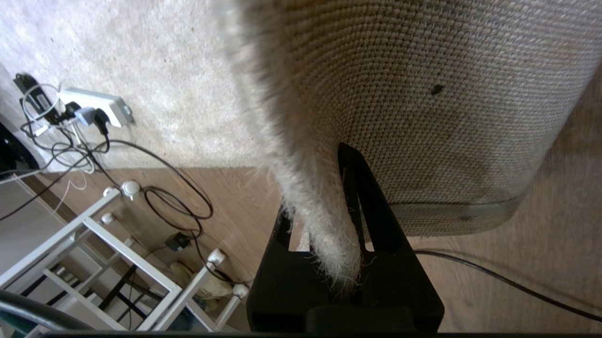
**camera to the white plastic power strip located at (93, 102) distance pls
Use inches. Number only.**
24.8

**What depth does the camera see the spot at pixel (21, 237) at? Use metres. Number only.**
1.553

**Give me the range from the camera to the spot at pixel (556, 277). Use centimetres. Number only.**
39.1

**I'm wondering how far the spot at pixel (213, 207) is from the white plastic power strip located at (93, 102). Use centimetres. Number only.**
33.6

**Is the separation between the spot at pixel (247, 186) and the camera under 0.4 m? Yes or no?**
No.

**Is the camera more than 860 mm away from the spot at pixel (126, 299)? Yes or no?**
Yes.

